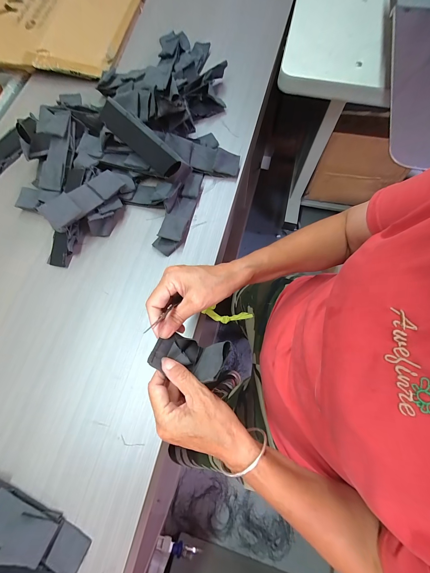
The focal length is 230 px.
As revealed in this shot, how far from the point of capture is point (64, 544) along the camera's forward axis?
311 millimetres

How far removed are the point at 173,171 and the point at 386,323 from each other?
0.384 m

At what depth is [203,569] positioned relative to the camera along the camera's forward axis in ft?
2.554

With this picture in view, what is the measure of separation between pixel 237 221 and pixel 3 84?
33.93 inches

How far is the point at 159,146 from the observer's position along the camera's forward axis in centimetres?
42.6

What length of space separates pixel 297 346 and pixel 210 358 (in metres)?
0.127

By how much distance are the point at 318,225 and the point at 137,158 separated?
0.357 metres

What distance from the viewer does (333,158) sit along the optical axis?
0.939 m

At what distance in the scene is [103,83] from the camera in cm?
51.8

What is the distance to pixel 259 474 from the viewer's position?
221 millimetres

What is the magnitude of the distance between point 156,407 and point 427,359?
0.240 metres

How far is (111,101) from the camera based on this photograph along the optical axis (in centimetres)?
42.1

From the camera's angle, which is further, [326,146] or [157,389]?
[326,146]

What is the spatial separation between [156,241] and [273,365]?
29.7cm

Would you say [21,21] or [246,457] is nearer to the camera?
[246,457]

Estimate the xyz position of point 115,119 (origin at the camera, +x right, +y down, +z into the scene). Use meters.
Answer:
(-0.184, -0.309, 0.428)

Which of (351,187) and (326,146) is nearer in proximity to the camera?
(326,146)

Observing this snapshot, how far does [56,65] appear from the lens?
0.550 metres

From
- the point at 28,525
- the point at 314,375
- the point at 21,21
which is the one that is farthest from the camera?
the point at 21,21

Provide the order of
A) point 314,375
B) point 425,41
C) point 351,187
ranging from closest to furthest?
1. point 314,375
2. point 425,41
3. point 351,187

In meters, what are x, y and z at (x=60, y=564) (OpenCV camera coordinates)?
(-0.203, 0.365, 0.304)

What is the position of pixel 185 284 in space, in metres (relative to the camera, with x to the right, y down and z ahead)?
(-0.033, -0.002, 0.260)

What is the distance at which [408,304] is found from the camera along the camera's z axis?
202 millimetres
